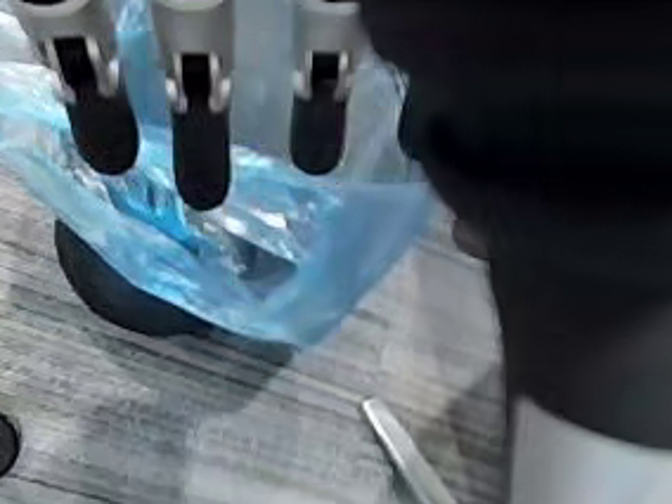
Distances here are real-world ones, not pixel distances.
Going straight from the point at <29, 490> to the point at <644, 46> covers 0.55 m.
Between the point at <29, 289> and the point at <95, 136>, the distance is 0.42 m.
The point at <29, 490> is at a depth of 0.50 m.
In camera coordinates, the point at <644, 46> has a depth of 0.05 m.
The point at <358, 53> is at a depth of 0.15 m.
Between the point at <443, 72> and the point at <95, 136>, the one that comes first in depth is the point at <443, 72>.
